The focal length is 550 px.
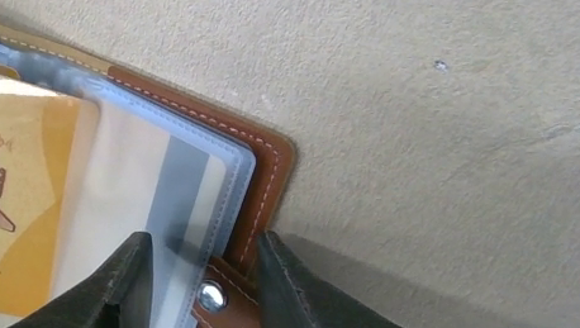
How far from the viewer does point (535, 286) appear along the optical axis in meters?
0.14

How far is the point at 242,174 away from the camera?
14.5cm

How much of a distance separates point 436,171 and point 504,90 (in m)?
0.02

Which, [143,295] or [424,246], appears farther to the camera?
[424,246]

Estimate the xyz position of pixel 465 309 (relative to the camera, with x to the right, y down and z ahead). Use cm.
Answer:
(4.4, 3.8, 14.8)

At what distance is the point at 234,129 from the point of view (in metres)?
0.15

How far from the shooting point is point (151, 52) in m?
0.15

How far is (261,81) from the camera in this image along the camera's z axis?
0.471 ft

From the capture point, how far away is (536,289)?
0.14m

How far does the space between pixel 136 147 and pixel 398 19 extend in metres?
0.07

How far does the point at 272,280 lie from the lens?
11.0 centimetres

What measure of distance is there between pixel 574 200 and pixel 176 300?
107 millimetres

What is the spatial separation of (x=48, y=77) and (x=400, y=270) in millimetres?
111

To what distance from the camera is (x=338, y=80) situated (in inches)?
5.45

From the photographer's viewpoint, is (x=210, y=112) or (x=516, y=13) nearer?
(x=516, y=13)

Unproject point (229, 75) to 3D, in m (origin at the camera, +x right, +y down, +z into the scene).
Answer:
(-0.016, -0.023, 0.145)

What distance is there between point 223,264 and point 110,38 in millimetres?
71

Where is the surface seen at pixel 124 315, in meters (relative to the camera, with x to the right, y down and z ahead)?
(-0.029, 0.026, 0.092)

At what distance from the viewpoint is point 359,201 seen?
14.6cm
